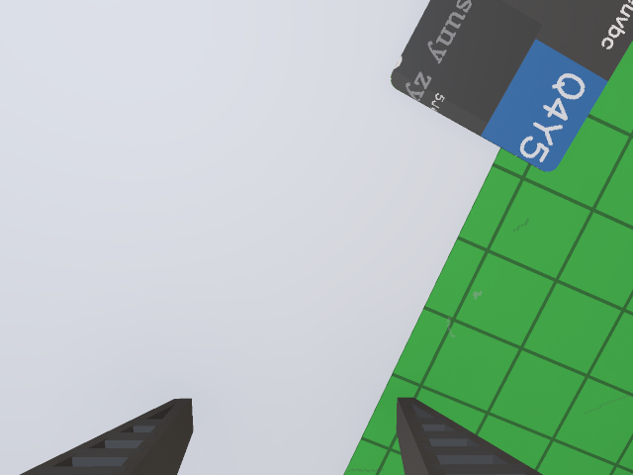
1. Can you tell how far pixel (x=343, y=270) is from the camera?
5.8 in
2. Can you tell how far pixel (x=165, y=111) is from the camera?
5.5 in
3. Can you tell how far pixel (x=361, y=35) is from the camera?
5.4 in
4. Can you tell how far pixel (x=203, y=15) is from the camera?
5.4 in
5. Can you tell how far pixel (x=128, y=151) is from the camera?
5.6 in
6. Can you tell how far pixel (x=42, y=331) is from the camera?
6.0 in
